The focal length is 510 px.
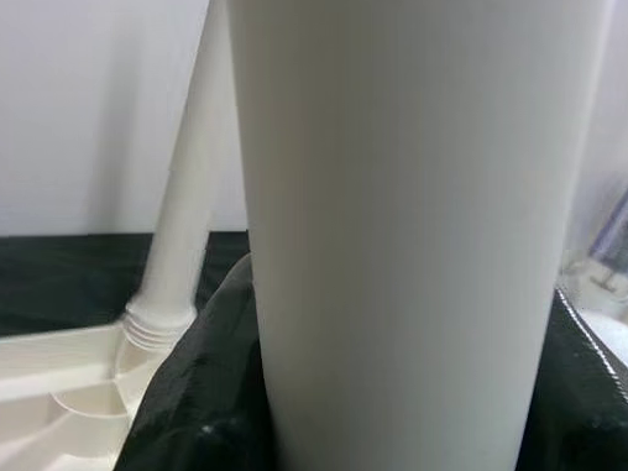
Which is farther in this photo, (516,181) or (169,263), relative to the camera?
(169,263)

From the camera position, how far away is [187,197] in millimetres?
316

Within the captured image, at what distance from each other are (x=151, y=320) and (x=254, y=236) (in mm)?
304

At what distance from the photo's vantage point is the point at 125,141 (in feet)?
1.563

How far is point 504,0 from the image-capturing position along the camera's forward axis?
0.046 metres

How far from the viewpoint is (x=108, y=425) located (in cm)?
29.7

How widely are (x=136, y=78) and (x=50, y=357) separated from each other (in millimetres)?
251

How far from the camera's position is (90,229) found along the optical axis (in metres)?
0.499

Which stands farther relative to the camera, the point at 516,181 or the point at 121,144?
the point at 121,144

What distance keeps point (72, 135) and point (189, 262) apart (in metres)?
0.196

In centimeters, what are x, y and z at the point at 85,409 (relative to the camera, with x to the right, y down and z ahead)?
(-13.7, 10.5, 30.9)

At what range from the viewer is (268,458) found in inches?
2.45

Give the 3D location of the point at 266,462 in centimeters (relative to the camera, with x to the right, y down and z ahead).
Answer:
(-0.6, 2.7, 6.1)

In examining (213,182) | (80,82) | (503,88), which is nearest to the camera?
(503,88)

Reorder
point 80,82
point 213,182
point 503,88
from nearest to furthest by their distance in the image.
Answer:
point 503,88 < point 213,182 < point 80,82

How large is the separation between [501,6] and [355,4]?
0.014 m

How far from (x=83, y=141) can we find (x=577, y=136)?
1.523 feet

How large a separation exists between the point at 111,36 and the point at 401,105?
0.436m

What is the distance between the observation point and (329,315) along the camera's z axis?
5.4 cm

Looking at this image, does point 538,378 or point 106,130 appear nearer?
point 538,378

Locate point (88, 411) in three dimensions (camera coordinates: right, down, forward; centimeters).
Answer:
(-13.6, 10.6, 30.9)

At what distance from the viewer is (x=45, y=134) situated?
428 mm

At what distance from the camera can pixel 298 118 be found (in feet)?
0.178
